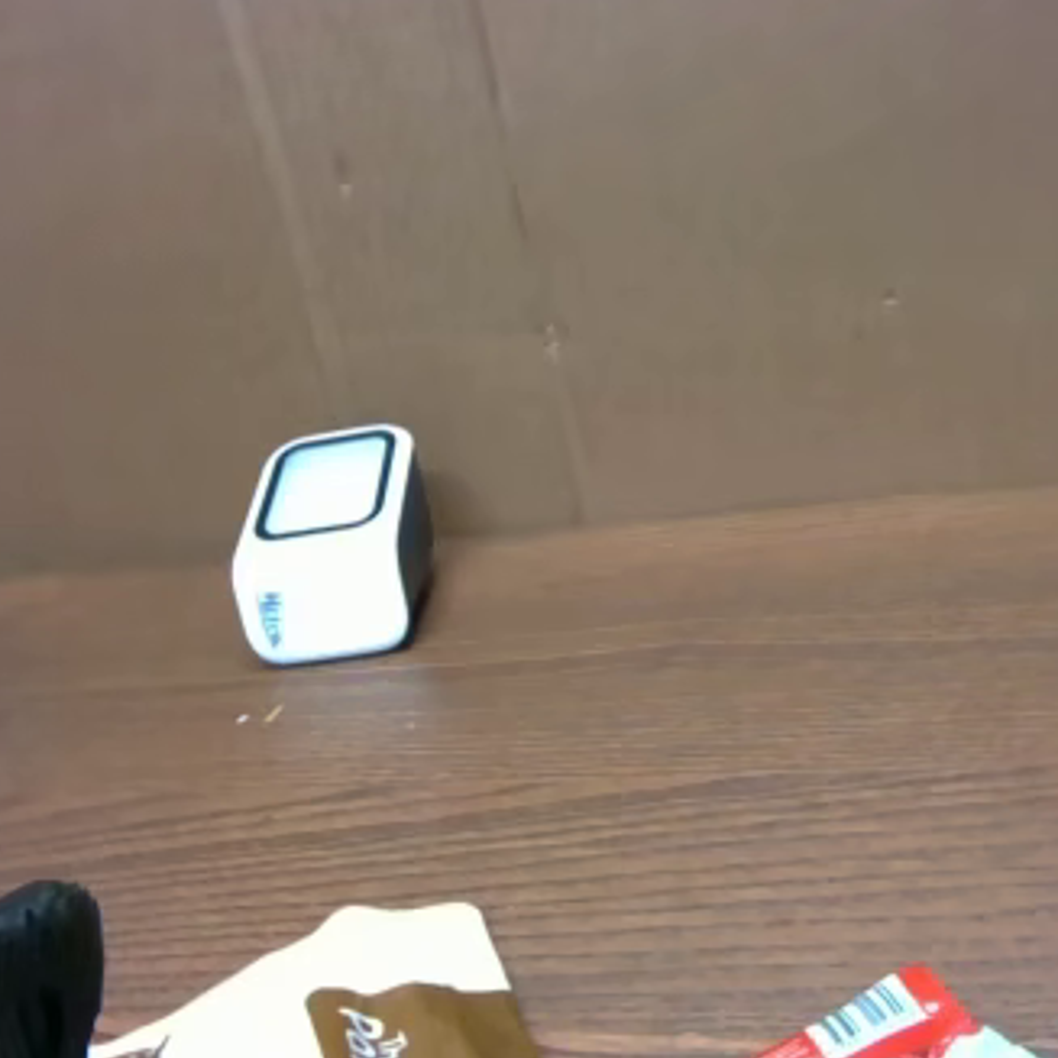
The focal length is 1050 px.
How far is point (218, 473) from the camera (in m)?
0.710
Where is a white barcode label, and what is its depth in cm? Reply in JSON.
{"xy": [884, 1011], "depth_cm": 29.0}
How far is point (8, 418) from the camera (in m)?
0.727
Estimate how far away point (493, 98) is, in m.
0.564
